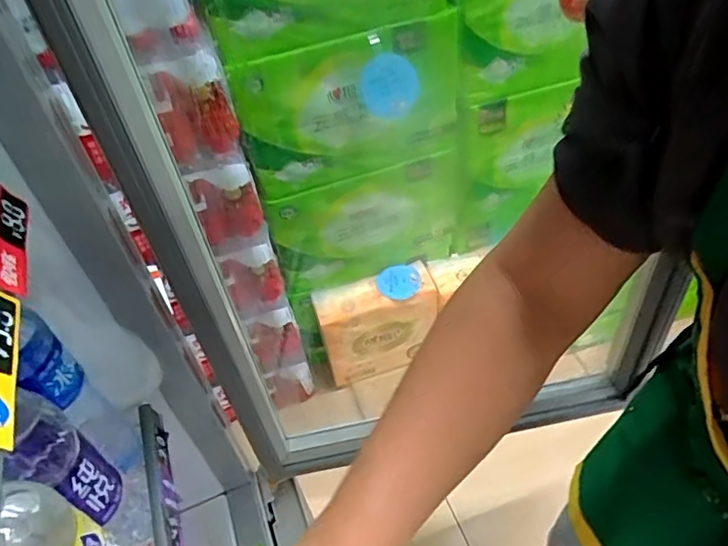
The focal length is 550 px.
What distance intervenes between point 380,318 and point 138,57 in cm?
68.4

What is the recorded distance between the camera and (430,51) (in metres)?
0.91

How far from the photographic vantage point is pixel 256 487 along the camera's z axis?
78.4cm

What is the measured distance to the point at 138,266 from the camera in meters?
0.55

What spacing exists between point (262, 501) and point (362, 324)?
47.9 centimetres

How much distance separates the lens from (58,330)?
18.80 inches

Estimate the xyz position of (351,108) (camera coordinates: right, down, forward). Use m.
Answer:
(-0.021, -0.285, 0.954)

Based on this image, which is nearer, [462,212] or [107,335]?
[107,335]

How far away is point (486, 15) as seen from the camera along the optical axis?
0.92 metres

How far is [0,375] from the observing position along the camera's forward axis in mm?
269

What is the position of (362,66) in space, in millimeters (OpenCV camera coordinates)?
(-2, -339, 905)

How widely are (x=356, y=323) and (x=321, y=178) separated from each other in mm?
323

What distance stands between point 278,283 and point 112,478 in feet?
2.17

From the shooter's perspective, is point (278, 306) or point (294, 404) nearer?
point (278, 306)

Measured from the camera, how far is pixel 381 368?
1.27 m

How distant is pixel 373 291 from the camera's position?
3.908 feet

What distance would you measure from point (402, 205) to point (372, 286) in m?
0.19

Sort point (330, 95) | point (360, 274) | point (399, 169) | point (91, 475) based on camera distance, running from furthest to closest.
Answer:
point (360, 274) > point (399, 169) > point (330, 95) > point (91, 475)

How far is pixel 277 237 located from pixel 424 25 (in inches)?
18.78

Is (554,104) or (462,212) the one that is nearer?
(554,104)

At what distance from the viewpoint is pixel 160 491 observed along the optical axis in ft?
1.56

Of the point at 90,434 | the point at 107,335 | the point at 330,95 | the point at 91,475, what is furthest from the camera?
the point at 330,95

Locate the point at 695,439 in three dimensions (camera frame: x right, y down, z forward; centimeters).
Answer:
(31.5, 15.8, 51.2)
